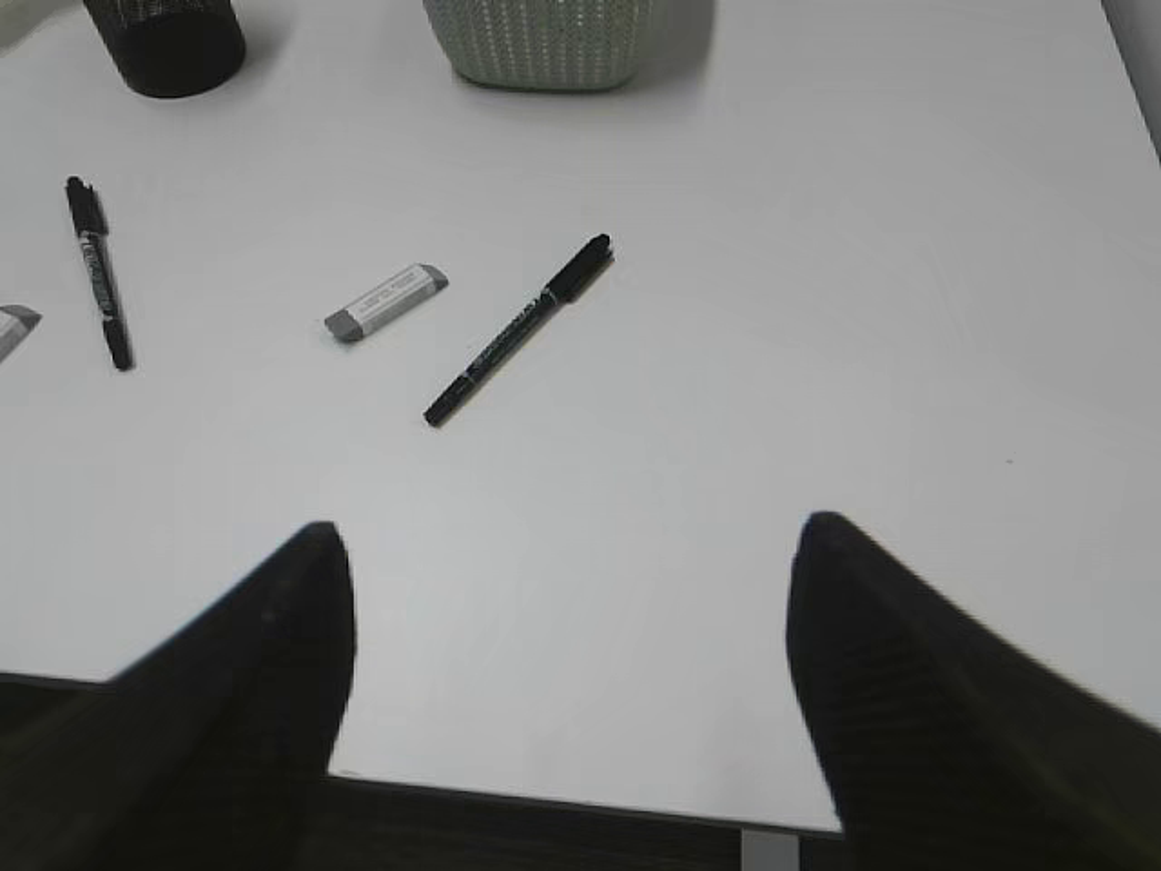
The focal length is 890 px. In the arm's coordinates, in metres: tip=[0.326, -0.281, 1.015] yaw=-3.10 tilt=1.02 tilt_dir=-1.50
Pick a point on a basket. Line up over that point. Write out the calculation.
Basket: at (536, 40)
Where the gripper would land: (602, 851)
Offset right in the image: about -0.024 m
Offset up in the image: about 0.400 m
Image right, in the arm's axes = (cos(yaw), sin(yaw)) = (cos(-3.10), sin(-3.10)) = (-0.999, -0.042)
Image up, in the arm's axes = (-sin(yaw), cos(yaw)) = (0.042, -0.999)
Move = offset right * image right + offset up * image up = -0.024 * (-0.999, -0.042) + 0.400 * (0.042, -0.999) = (0.041, -0.399) m
New position = tip + move = (0.326, -0.281) + (0.041, -0.399) = (0.367, -0.680) m
Distance to move = sqrt(0.041^2 + (-0.399)^2) = 0.401 m
Lined up before moving (within 0.02 m)? 0.401 >= 0.02, so no
